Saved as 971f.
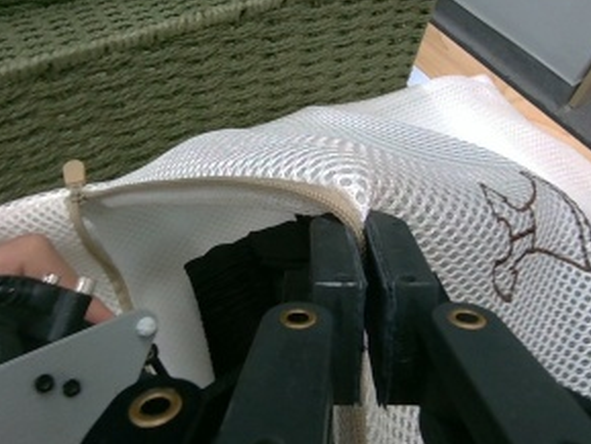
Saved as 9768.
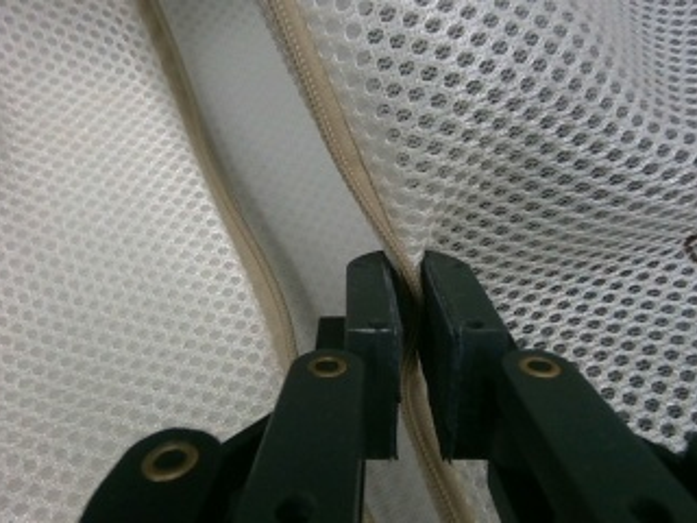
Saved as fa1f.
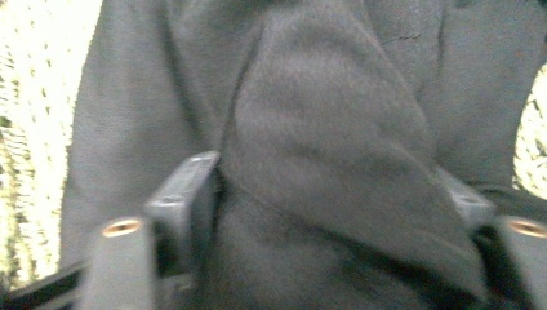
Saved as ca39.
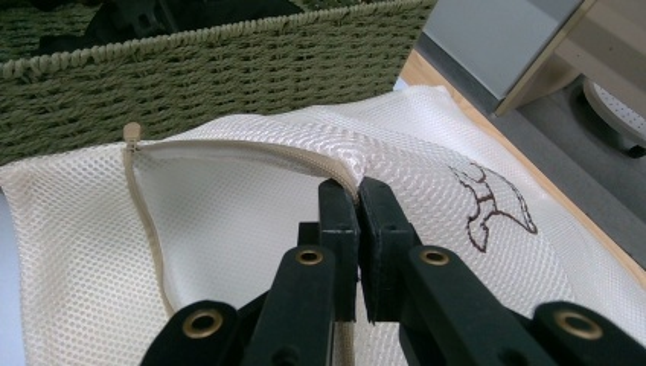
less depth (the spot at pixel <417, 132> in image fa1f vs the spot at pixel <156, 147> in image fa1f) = the spot at pixel <417, 132> in image fa1f
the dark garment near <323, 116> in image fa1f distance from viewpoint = 9 cm
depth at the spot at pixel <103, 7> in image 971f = 43 cm
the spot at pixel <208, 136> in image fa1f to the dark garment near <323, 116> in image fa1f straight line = 5 cm
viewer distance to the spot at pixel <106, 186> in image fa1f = 11 cm
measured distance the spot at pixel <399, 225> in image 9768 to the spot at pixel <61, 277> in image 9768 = 10 cm
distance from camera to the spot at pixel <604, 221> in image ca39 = 116 cm
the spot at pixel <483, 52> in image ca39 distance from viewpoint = 133 cm
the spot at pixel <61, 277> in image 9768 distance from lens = 13 cm
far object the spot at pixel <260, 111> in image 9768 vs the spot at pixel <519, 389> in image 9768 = the spot at pixel <260, 111> in image 9768
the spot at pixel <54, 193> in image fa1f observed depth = 13 cm
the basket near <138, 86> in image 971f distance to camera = 25 cm
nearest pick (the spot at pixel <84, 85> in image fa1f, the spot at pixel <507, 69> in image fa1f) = the spot at pixel <507, 69> in image fa1f
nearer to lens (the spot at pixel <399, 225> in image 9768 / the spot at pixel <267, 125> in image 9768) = the spot at pixel <399, 225> in image 9768
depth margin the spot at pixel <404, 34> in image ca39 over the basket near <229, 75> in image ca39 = 7 cm
